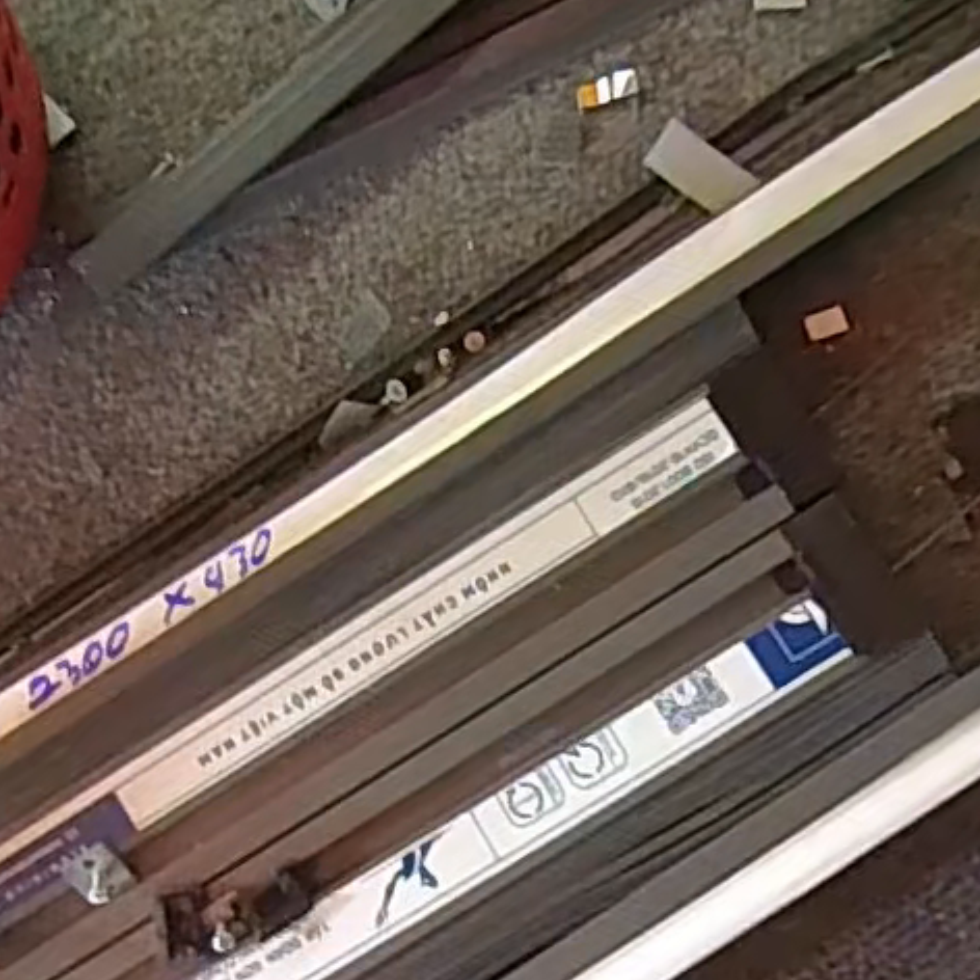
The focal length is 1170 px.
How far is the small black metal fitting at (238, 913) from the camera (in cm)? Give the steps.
Edges: (158, 928), (318, 894)
Physical size ≈ 5.0 cm
Size in the image = √((318 - 158)² + (928 - 894)²) = 164 px
Depth = focal length · physical size / size in the image = 1170 · 5.0 / 164 = 35.7 cm
